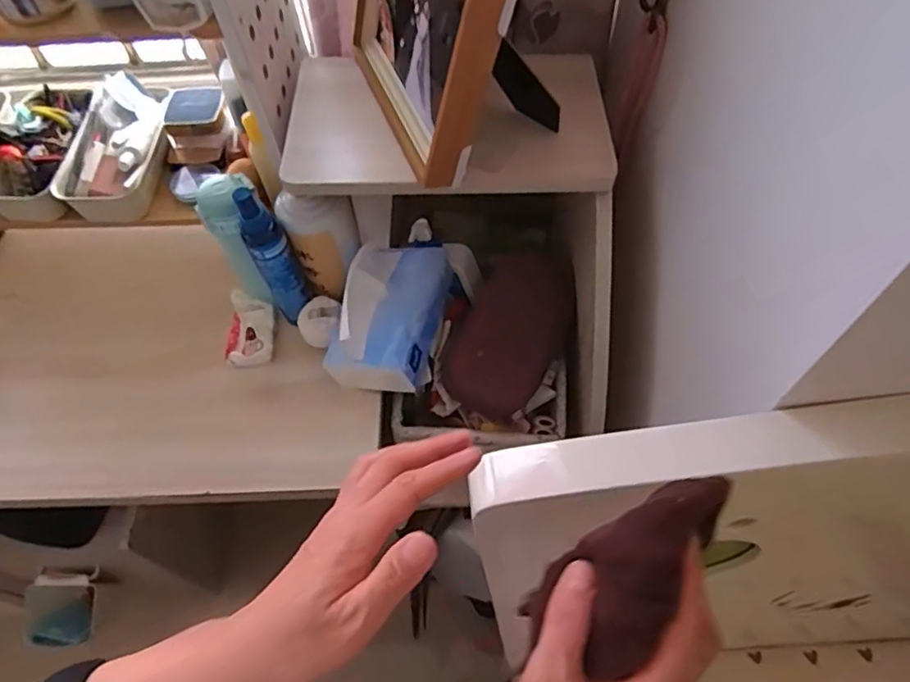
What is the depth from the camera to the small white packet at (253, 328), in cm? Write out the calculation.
Edge pixels: (243, 291), (235, 366)
Physical size parallel to the image plane: about 9.1 cm
Apparent size = sqrt((243 - 235)^2 + (366 - 291)^2) = 75 px
Focal length: about 610 px
Depth = focal length * physical size / apparent size = 610 * 9.1 / 75 = 74.0 cm
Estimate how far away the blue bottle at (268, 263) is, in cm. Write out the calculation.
Edge pixels: (238, 187), (300, 312)
Physical size parallel to the image plane: about 15.1 cm
Apparent size = sqrt((300 - 238)^2 + (312 - 187)^2) = 140 px
Depth = focal length * physical size / apparent size = 610 * 15.1 / 140 = 65.8 cm
